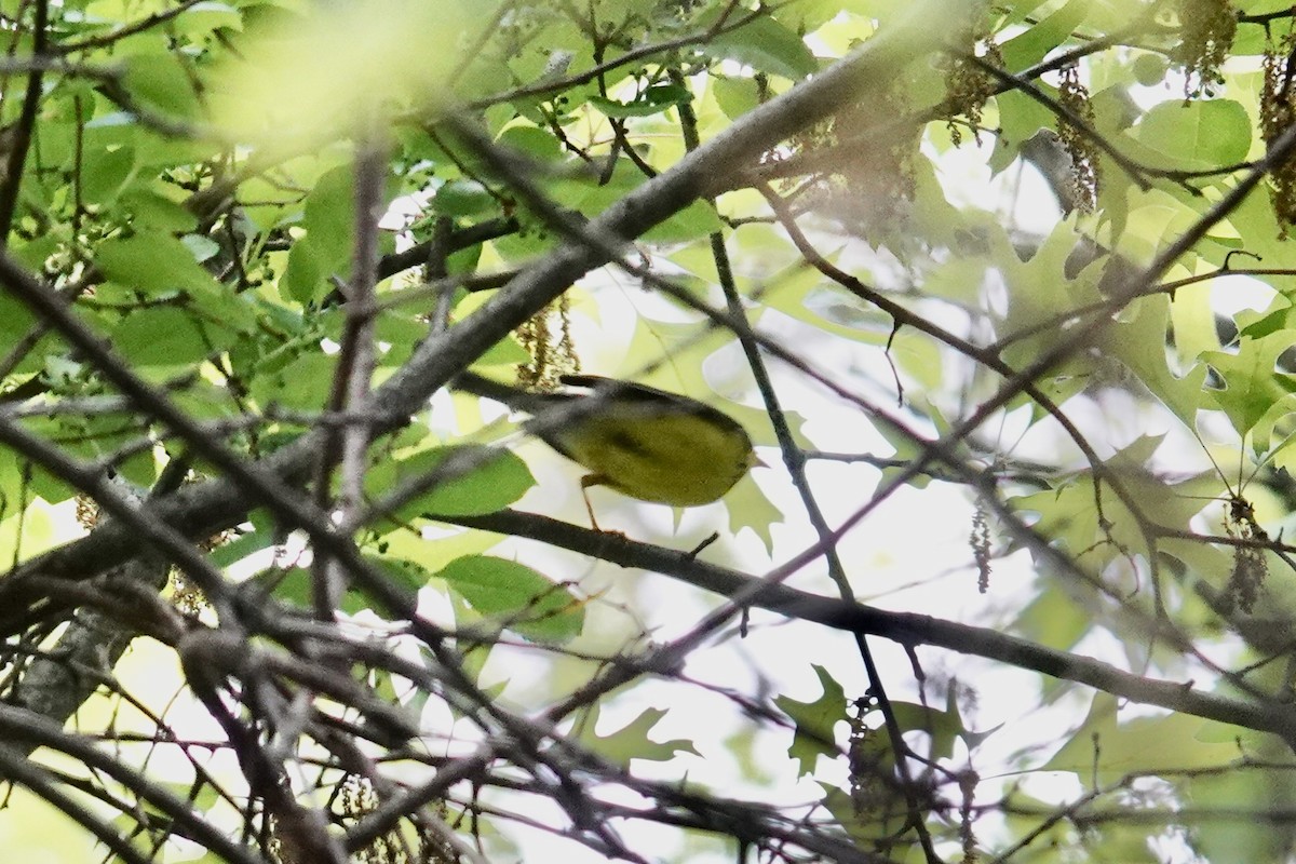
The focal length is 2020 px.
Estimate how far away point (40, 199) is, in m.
0.617
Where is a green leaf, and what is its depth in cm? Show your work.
Position in the image: (1141, 745)
Opposite edges: (1039, 768), (1242, 732)
Apparent size = √((1242 − 1039)² + (768 − 732)²) = 206 px
Actual size ≈ 7.8 cm
Depth = focal length × actual size / apparent size = 2020 × 7.8 / 206 = 76.5 cm
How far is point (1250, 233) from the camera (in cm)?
74.8
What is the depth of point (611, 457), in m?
0.922
